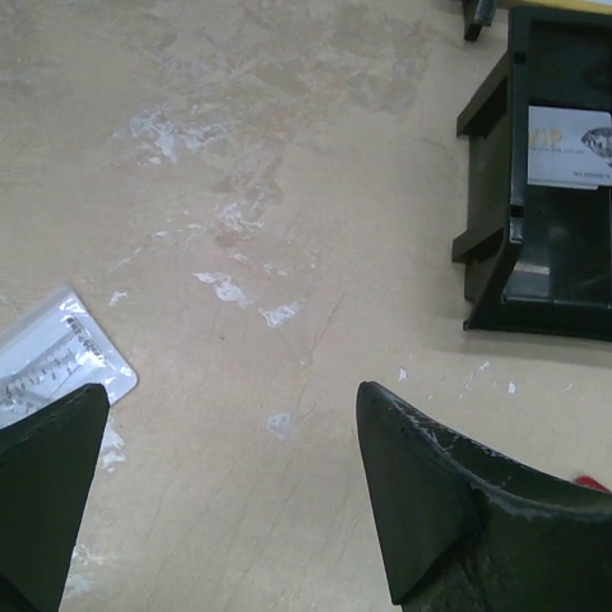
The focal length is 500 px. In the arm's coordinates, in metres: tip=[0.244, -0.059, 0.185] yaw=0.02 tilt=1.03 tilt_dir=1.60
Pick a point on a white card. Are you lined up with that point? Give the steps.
White card: at (570, 139)
Spot straight below the gripper: (243, 402)
Error right in the picture ≈ 0.226 m
Error up in the picture ≈ 0.179 m
Picture right, in the arm's axes = (cos(yaw), sin(yaw)) = (cos(0.02), sin(0.02)) = (1.000, 0.020)
Picture up, in the arm's axes = (-sin(yaw), cos(yaw)) = (-0.020, 1.000)
Move = error right · picture right + error up · picture up = 0.226 · (1.000, 0.020) + 0.179 · (-0.020, 1.000) = (0.222, 0.184) m
New position = tip + move = (0.244, -0.059) + (0.222, 0.184) = (0.466, 0.125) m
Distance to move = √(0.222² + 0.184²) = 0.288 m
Lined up (within 0.02 m)? 0.288 ≥ 0.02, so no
